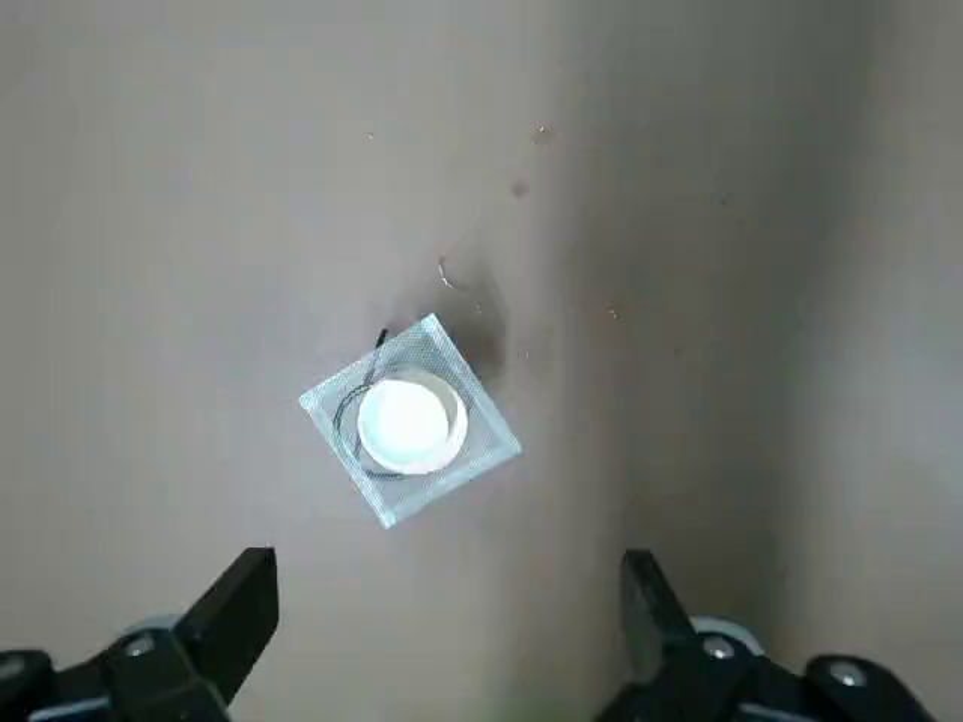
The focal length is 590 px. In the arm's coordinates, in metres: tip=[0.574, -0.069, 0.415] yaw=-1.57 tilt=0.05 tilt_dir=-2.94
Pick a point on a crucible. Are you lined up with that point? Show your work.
Crucible: pixel (408, 420)
Spot straight below the gripper: (478, 346)
Gap right in the image ≈ -0.050 m
Gap up in the image ≈ -0.035 m
Image right, in the arm's axes = (cos(yaw), sin(yaw)) = (cos(-1.57), sin(-1.57)) = (0.001, -1.000)
Image up, in the arm's axes = (-sin(yaw), cos(yaw)) = (1.000, 0.001)
Move = gap right * image right + gap up * image up = -0.050 * (0.001, -1.000) + (-0.035) * (1.000, 0.001) = (-0.035, 0.050) m
New position = tip + move = (0.574, -0.069) + (-0.035, 0.050) = (0.539, -0.019) m
Length of the move = sqrt((-0.035)^2 + 0.050^2) = 0.061 m
Lined up (within 0.02 m)? 0.061 >= 0.02, so no
